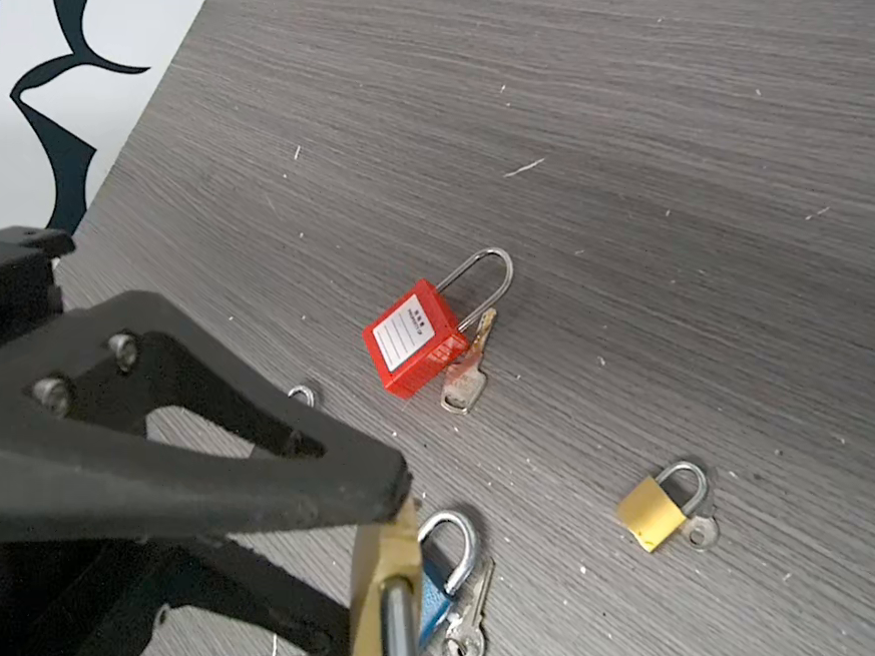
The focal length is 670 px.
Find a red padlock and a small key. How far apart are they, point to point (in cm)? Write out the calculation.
Red padlock: at (418, 341), depth ~ 33.8 cm
Small key: at (464, 382), depth ~ 33.7 cm
Gap across the image ~ 3.0 cm
Depth gap = 33.8 - 33.7 = 0.1 cm
Distance = sqrt(gap across the image**2 + depth gap**2) = sqrt(3.0**2 + 0.1**2) = 3.0 cm
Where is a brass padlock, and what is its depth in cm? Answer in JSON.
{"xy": [651, 516], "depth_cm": 25.9}
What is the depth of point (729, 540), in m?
0.251
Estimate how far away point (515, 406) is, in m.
0.319
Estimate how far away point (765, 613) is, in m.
0.237
